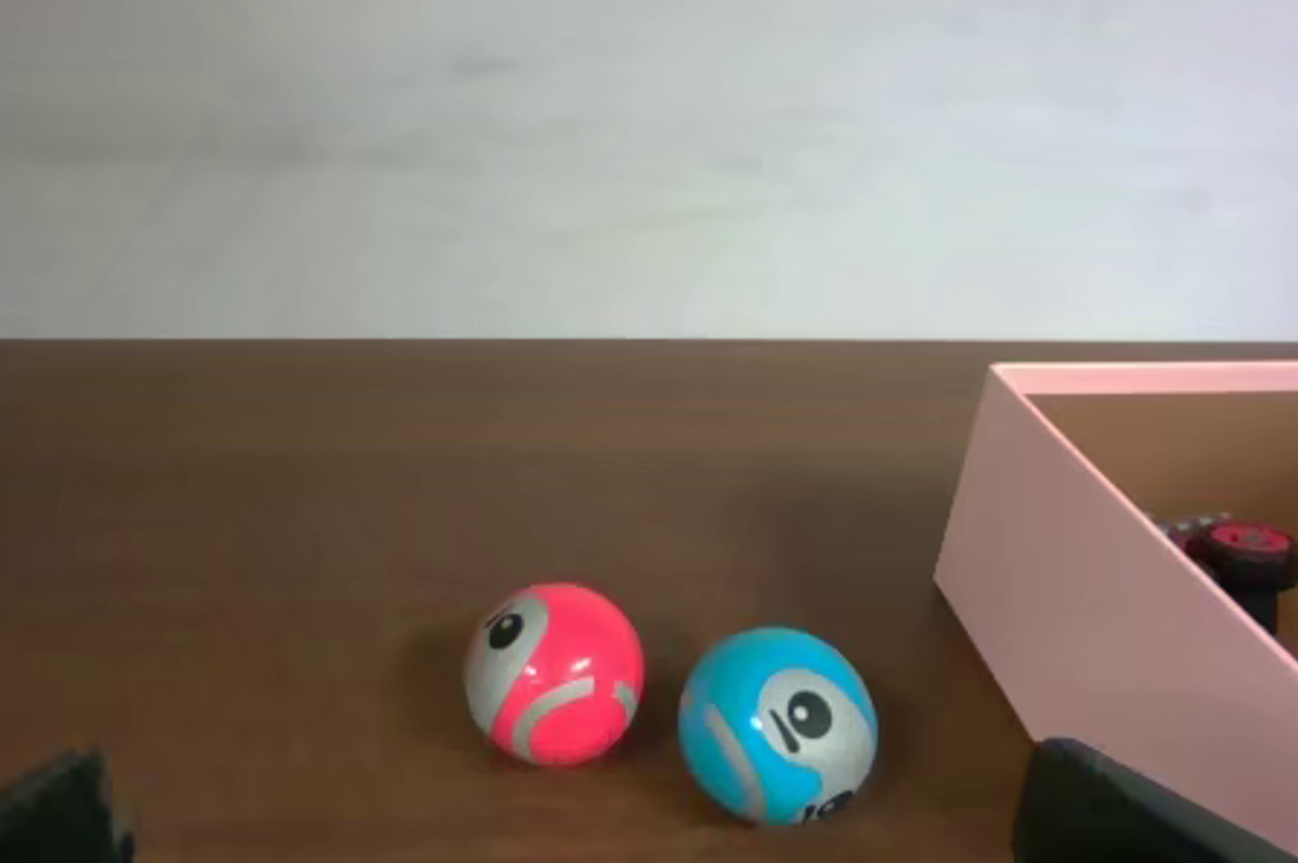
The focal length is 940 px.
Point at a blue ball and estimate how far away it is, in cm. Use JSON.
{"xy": [780, 722], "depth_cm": 26.7}
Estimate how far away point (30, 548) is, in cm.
41.4
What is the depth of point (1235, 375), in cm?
35.7
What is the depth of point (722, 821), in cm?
29.4
